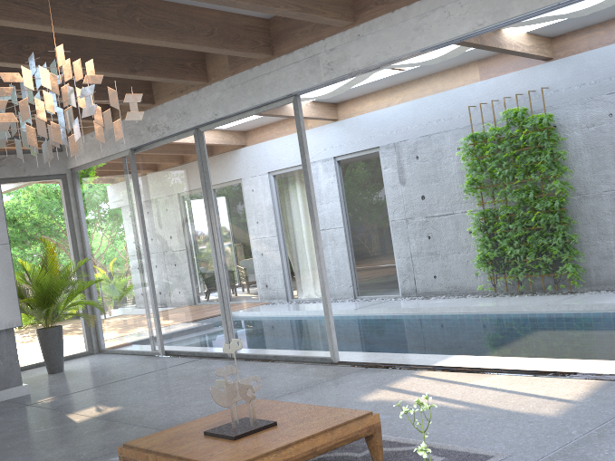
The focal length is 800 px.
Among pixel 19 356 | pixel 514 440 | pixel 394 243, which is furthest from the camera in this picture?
pixel 394 243

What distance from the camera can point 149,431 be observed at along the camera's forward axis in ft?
20.9

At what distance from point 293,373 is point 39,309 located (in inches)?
167

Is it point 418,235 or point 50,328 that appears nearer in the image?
point 50,328

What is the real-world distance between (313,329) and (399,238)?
15.9 ft

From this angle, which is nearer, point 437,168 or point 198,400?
point 198,400

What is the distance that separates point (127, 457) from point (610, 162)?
7.59 metres

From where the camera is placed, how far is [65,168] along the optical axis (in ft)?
38.9

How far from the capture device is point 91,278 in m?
11.9

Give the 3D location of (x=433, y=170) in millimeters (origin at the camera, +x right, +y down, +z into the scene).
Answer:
(1916, -909, 12176)

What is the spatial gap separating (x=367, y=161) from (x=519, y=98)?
3.14m

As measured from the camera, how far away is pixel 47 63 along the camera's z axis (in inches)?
304

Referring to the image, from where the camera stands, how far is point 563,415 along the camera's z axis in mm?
5054

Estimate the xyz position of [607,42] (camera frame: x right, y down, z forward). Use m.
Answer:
(3.75, -2.35, 9.96)

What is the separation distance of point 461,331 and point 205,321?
3093 millimetres

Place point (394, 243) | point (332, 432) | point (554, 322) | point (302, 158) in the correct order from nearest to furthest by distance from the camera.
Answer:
point (332, 432) → point (302, 158) → point (554, 322) → point (394, 243)

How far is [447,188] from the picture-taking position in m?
12.0

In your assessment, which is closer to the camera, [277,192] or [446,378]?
[446,378]

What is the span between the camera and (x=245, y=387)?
4481mm

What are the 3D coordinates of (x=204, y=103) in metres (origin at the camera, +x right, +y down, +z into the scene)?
(-1.16, -1.42, 9.07)

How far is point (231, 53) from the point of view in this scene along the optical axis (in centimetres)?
780

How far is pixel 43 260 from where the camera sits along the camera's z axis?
1089cm

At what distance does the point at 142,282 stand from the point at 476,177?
190 inches
